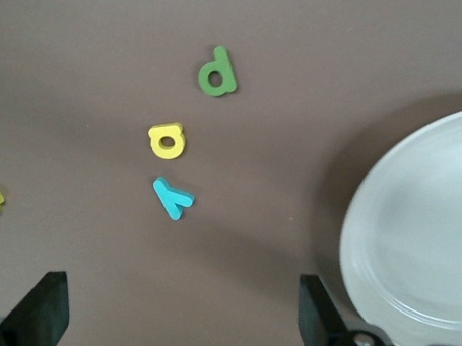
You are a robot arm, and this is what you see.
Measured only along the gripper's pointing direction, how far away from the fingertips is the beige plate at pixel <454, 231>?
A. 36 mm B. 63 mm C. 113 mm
C
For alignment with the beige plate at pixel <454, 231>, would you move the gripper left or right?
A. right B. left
A
